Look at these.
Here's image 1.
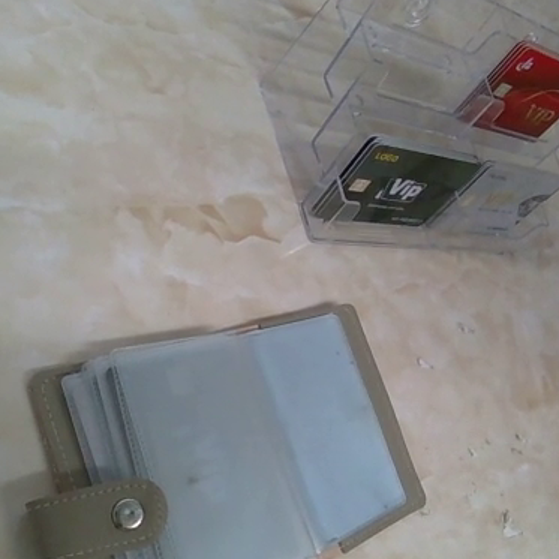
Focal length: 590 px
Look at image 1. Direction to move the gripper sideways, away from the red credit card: left.
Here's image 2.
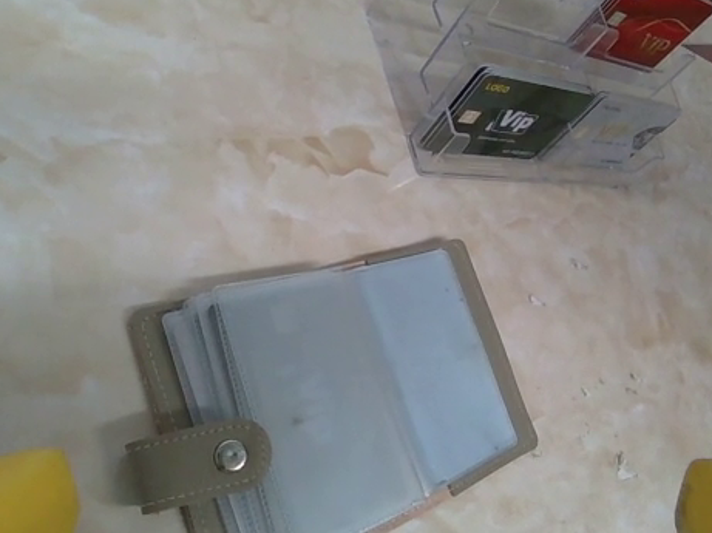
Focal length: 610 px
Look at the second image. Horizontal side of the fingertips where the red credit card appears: right
